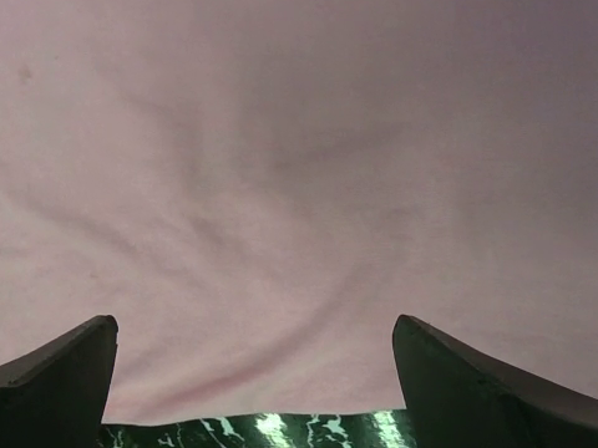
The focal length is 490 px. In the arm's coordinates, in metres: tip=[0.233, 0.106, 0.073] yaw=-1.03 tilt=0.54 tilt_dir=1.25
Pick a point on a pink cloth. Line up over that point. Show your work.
Pink cloth: pixel (252, 161)
Spot straight below the gripper: (311, 246)
Error right in the image ≈ -0.025 m
Error up in the image ≈ 0.035 m
Image right, in the arm's axes = (cos(yaw), sin(yaw)) = (cos(-1.03), sin(-1.03)) = (0.515, -0.857)
Image up, in the arm's axes = (-sin(yaw), cos(yaw)) = (0.857, 0.515)
Move = error right · image right + error up · image up = -0.025 · (0.515, -0.857) + 0.035 · (0.857, 0.515) = (0.017, 0.039) m
Target = tip + move = (0.233, 0.106) + (0.017, 0.039) = (0.250, 0.145) m
Distance to move = √(0.017² + 0.039²) = 0.043 m
Already lined up (within 0.02 m)? 0.043 ≥ 0.02, so no
